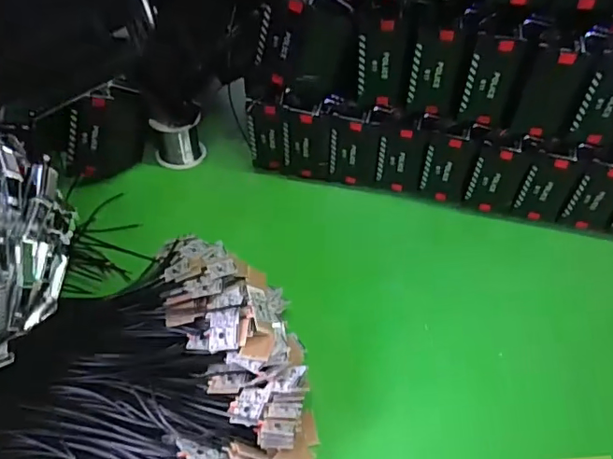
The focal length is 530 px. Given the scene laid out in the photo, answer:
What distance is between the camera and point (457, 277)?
23.99 inches

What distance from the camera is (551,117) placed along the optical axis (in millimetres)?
521

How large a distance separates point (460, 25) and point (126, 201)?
41.5 cm

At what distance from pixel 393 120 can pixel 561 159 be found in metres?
0.184

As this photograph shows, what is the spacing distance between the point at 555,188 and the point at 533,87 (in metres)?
0.136

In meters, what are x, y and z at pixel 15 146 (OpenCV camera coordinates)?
(-0.253, -0.071, 0.483)

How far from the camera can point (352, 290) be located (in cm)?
57.3

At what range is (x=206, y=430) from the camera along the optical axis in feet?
1.358

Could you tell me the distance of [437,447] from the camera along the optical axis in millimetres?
430

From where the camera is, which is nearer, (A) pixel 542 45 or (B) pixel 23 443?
(B) pixel 23 443

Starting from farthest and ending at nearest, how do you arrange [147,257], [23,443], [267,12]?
[147,257]
[267,12]
[23,443]

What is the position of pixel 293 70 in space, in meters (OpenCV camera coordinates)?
(-0.012, -0.166, 0.565)

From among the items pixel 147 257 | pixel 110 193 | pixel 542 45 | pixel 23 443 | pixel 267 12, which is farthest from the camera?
pixel 110 193

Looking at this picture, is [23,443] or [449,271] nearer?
[23,443]

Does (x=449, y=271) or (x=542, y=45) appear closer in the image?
(x=542, y=45)

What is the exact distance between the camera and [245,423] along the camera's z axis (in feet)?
1.349

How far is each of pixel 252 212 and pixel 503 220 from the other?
309mm

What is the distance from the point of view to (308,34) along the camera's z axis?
52.3cm

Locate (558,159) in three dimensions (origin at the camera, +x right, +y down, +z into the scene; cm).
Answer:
(27.0, -7.5, 55.2)

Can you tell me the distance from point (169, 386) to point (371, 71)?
35.6cm

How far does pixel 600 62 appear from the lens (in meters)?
0.462

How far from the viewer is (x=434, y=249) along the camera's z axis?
0.656m

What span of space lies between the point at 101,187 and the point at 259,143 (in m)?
0.198
